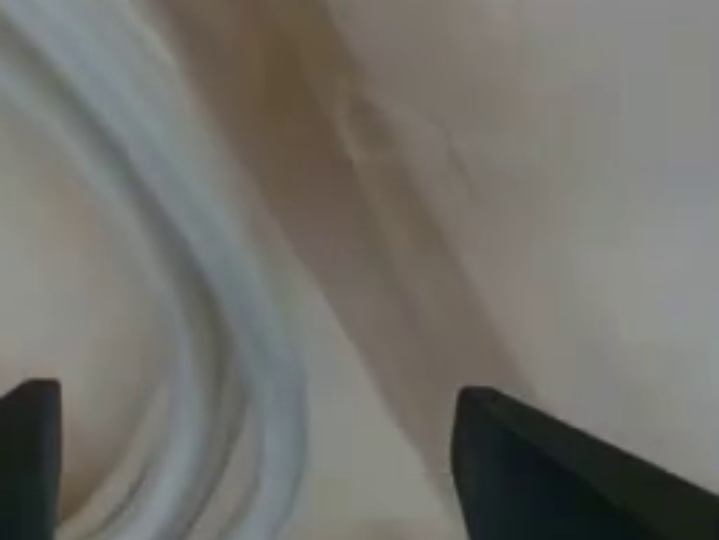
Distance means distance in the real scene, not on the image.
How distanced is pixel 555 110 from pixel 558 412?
0.05 m

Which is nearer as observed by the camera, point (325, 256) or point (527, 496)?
point (527, 496)

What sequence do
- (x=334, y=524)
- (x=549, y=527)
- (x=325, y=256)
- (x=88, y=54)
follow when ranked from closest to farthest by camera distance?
1. (x=549, y=527)
2. (x=88, y=54)
3. (x=325, y=256)
4. (x=334, y=524)

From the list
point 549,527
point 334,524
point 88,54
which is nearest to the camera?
point 549,527

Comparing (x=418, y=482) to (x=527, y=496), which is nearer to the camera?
(x=527, y=496)

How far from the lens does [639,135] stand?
0.13 metres

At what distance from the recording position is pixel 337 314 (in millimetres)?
140

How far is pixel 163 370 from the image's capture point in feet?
0.47

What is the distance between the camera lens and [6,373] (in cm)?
14.3

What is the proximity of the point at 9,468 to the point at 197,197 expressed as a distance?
0.173ft

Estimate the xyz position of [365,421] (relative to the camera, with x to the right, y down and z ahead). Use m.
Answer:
(0.000, 0.024, 0.149)

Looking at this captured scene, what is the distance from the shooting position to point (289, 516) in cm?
15.8

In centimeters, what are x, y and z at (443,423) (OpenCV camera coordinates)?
(1.3, 2.5, 15.0)

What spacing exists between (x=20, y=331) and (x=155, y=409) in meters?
0.03

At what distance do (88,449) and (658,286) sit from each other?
93 mm

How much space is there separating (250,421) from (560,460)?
65 millimetres

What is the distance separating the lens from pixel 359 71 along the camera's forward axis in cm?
12.4

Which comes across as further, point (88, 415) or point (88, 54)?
point (88, 415)

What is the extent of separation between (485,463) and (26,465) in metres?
0.05

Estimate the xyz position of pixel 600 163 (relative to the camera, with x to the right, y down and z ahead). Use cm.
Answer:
(3.2, -1.4, 13.2)

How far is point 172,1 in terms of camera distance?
0.12 meters

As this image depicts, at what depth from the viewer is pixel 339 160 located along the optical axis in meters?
0.13

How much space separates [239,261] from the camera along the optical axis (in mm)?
125
